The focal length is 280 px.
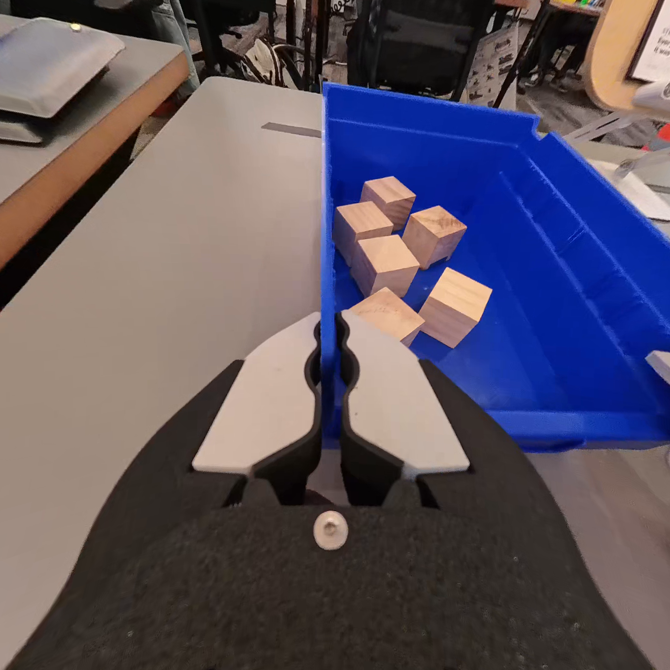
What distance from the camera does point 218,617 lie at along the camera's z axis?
40 mm

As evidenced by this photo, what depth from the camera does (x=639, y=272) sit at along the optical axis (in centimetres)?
18.1

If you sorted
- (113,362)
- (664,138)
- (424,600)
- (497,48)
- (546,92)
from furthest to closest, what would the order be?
(546,92) → (497,48) → (664,138) → (113,362) → (424,600)

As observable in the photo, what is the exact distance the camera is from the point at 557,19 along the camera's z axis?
2993 millimetres

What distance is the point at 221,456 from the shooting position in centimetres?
6.5

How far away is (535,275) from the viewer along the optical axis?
25.1 centimetres

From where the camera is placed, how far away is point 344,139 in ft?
0.91

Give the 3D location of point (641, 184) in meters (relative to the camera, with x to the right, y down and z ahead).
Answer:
(0.505, -0.248, 0.462)

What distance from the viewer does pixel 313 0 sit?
187.7 centimetres

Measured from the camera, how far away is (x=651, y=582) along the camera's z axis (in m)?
0.16

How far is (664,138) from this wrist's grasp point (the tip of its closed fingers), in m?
2.24

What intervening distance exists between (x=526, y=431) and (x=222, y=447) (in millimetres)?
142

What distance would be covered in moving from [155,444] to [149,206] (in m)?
0.30

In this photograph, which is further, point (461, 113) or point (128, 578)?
point (461, 113)

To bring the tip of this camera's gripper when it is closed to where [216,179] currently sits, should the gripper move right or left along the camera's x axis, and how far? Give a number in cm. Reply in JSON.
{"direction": "left", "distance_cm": 13.5}

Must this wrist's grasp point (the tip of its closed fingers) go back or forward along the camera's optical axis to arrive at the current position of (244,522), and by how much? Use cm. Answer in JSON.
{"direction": "back", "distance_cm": 9.3}

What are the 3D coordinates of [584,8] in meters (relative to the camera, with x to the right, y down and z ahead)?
(2.333, -3.047, 2.627)

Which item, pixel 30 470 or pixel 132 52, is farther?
pixel 132 52

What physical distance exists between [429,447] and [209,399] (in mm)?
60

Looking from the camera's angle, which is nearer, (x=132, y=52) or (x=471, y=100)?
(x=132, y=52)

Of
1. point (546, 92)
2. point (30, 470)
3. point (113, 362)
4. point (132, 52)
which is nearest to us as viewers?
point (30, 470)

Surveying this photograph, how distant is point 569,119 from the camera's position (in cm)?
292.5

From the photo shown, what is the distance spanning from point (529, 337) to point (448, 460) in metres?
0.23

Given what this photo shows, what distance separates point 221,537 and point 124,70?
0.59 meters

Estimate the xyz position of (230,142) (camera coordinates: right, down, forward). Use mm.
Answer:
(-139, -256, 374)

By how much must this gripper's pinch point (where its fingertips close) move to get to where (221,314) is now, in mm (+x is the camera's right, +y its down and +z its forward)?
(-88, -7, 79)

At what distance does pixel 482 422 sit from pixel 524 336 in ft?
0.70
